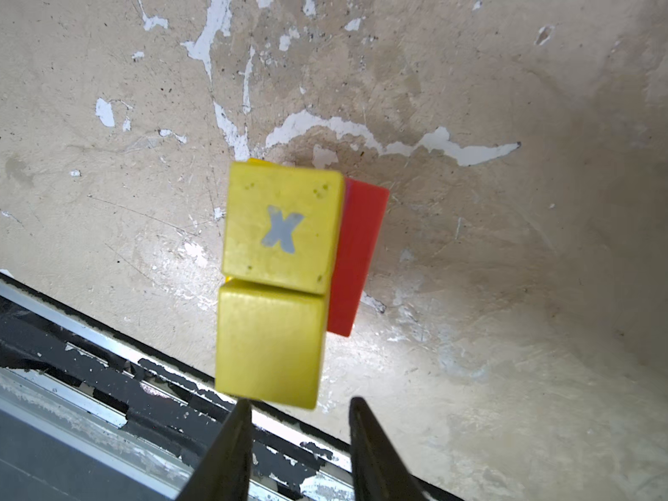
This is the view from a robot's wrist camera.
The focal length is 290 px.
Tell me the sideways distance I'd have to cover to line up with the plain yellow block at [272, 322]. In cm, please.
left 0.6 cm
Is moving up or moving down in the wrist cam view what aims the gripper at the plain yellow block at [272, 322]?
up
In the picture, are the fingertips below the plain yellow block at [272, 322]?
yes
